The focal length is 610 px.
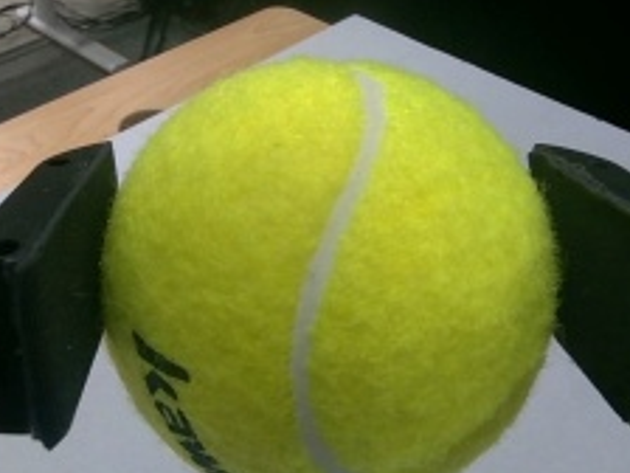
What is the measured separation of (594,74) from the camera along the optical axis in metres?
1.132

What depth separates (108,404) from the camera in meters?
0.285

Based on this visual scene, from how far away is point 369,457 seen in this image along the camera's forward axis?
7.9 centimetres

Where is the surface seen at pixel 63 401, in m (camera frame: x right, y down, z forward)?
(-0.035, 0.023, 0.082)

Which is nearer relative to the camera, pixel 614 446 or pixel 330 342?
pixel 330 342

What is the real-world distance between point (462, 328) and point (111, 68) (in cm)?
184.5

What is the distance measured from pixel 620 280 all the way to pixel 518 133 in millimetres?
426

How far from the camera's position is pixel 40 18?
1882 millimetres

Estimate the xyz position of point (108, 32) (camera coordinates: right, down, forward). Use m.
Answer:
(-0.677, -0.667, 1.958)

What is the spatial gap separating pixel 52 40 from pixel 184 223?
81.97 inches

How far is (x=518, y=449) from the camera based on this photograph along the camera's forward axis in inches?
11.52

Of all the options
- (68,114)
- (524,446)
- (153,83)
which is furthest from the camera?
(153,83)

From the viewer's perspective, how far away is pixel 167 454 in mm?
270

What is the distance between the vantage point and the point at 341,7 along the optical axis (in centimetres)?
155.1

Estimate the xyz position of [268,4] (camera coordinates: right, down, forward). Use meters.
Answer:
(-0.123, -0.604, 1.584)

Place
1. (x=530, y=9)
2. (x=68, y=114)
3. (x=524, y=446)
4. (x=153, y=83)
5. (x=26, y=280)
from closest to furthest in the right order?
(x=26, y=280)
(x=524, y=446)
(x=68, y=114)
(x=153, y=83)
(x=530, y=9)

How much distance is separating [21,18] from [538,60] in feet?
5.442

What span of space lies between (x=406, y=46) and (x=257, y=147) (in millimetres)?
531

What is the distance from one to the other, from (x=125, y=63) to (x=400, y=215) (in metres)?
1.850

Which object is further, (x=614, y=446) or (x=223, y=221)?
(x=614, y=446)

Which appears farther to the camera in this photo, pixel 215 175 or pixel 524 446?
pixel 524 446

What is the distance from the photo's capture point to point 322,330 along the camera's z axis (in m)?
0.073

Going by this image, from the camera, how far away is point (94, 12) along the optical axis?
203.9 centimetres
